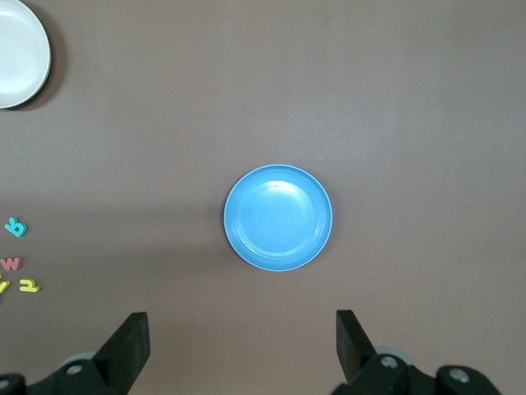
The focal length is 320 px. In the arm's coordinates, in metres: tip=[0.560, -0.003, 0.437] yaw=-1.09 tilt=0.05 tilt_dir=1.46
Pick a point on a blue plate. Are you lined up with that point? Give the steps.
Blue plate: pixel (278, 210)
Spot straight below the gripper: (266, 210)
Error right in the image ≈ 0.022 m
Error up in the image ≈ 0.001 m
Image right, in the arm's axes = (cos(yaw), sin(yaw)) = (cos(-1.09), sin(-1.09)) = (0.462, -0.887)
Image up, in the arm's axes = (-sin(yaw), cos(yaw)) = (0.887, 0.462)
Move = error right × image right + error up × image up = 0.022 × (0.462, -0.887) + 0.001 × (0.887, 0.462) = (0.011, -0.019) m
Target = tip + move = (0.560, -0.003) + (0.011, -0.019) = (0.571, -0.022) m
Distance to move = √(0.011² + (-0.019)²) = 0.022 m
Lined up (within 0.02 m)? 0.022 ≥ 0.02, so no
